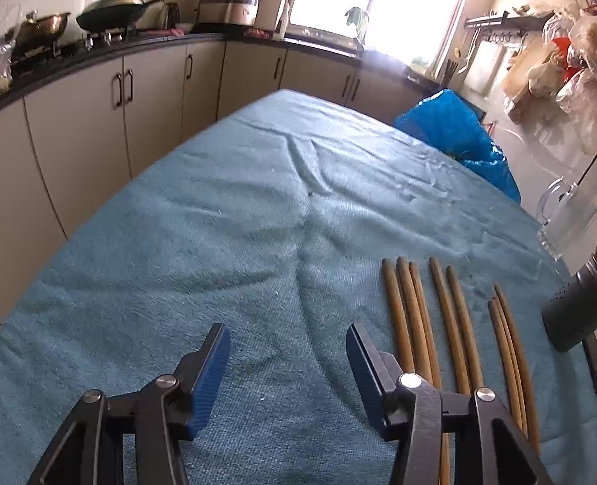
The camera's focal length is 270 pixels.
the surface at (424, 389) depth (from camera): 0.068 meters
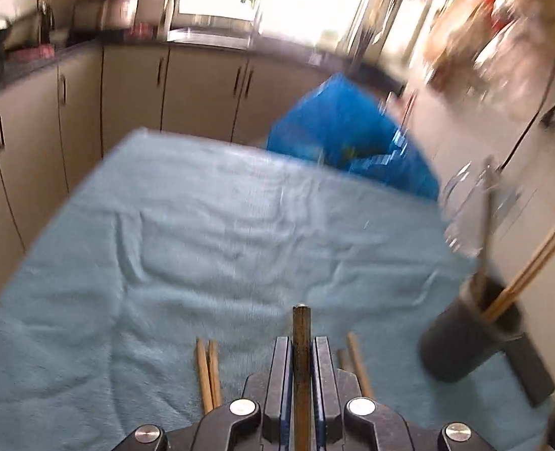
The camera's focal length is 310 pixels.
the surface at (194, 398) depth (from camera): 0.210 meters
